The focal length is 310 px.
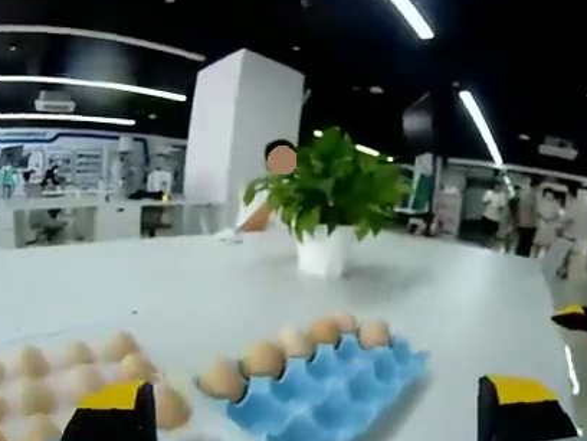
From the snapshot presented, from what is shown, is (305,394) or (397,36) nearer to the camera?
(305,394)

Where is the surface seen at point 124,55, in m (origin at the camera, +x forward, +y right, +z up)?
(3.153, -2.247, 2.203)

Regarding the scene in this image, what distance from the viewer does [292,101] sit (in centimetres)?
379.4

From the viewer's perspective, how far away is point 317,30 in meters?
2.89

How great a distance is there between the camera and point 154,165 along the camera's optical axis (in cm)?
567.3

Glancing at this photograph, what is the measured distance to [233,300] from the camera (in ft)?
1.76

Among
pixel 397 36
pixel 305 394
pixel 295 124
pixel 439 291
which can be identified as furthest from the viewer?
pixel 295 124

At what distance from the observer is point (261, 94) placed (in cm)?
343.4

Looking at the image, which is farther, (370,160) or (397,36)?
(397,36)

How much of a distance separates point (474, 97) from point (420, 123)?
9.644 feet

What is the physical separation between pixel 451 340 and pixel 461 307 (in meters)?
0.18

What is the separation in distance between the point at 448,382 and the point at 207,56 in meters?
4.18

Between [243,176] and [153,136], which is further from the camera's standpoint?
[153,136]

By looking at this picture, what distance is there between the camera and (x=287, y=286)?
25.46 inches

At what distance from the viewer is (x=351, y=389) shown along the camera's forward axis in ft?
0.81

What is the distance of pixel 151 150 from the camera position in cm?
564.2

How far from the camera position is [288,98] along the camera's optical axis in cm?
373.4

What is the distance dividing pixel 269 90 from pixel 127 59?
2079mm

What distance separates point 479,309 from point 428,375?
0.33 meters

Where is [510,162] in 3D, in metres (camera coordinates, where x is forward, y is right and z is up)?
(5.084, 4.442, 1.297)

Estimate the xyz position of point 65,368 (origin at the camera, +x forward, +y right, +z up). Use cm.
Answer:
(19.8, -21.4, -13.0)

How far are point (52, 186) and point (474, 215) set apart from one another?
27.365ft

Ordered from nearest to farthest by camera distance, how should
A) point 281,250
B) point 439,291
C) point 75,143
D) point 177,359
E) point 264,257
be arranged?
point 177,359 → point 439,291 → point 264,257 → point 281,250 → point 75,143
